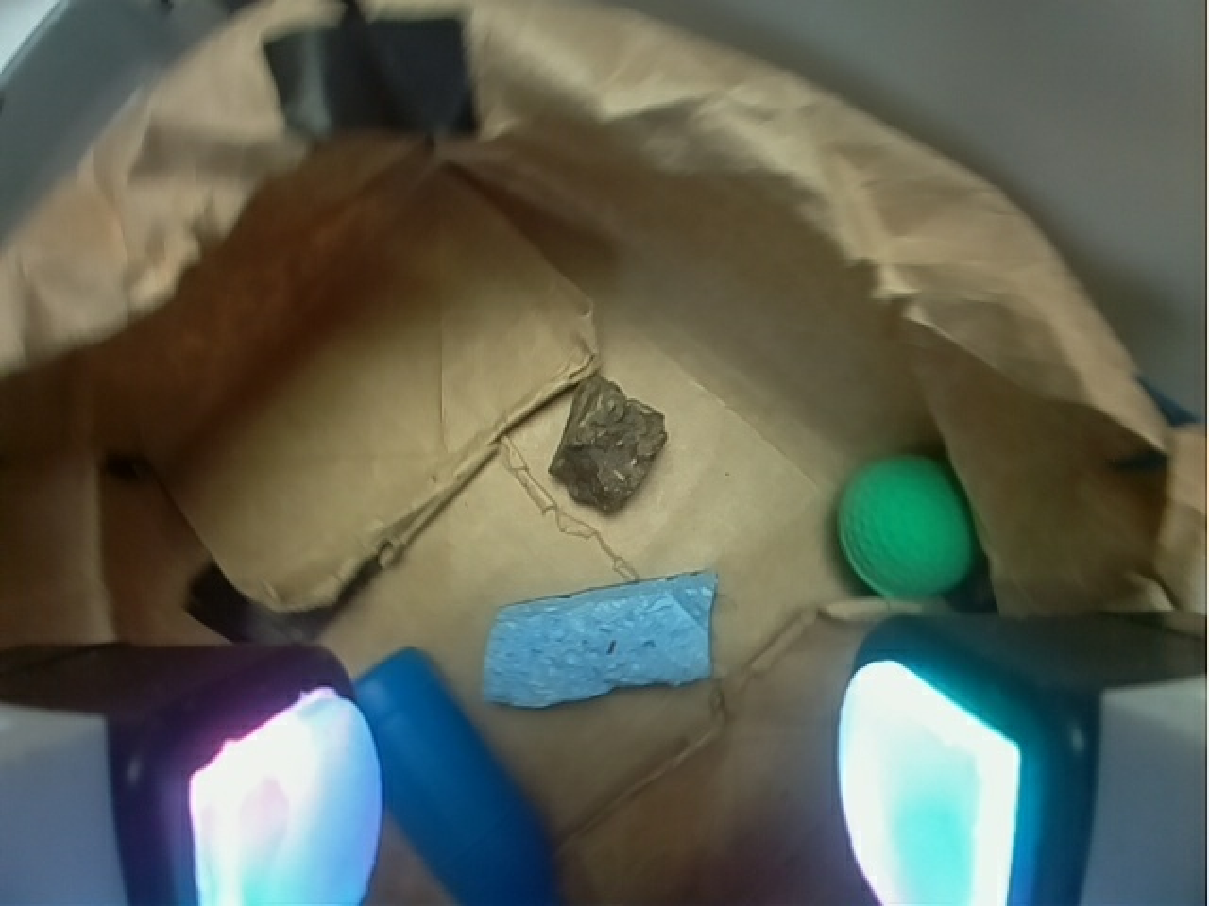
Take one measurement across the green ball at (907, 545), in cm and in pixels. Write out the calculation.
Actual size ≈ 4.1 cm
Endpoints: (890, 457), (919, 601)
Size in pixels = √((919 - 890)² + (601 - 457)²) = 147 px
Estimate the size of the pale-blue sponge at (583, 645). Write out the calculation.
Actual size ≈ 6.4 cm
Endpoints: (485, 662), (709, 625)
Size in pixels = √((709 - 485)² + (662 - 625)²) = 227 px
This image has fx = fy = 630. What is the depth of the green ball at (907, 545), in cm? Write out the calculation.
Depth = focal length · actual size / size in pixels = 630 · 4.1 / 147 = 17.6 cm
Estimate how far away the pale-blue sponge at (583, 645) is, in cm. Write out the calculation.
Depth = focal length · actual size / size in pixels = 630 · 6.4 / 227 = 17.8 cm
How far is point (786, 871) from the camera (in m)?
0.187
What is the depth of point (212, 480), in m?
0.210
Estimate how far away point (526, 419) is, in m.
0.206
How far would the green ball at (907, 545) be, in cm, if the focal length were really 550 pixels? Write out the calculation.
Depth = focal length · actual size / size in pixels = 550 · 4.1 / 147 = 15.3 cm
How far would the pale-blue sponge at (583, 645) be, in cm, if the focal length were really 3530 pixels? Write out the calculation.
Depth = focal length · actual size / size in pixels = 3530 · 6.4 / 227 = 99.5 cm
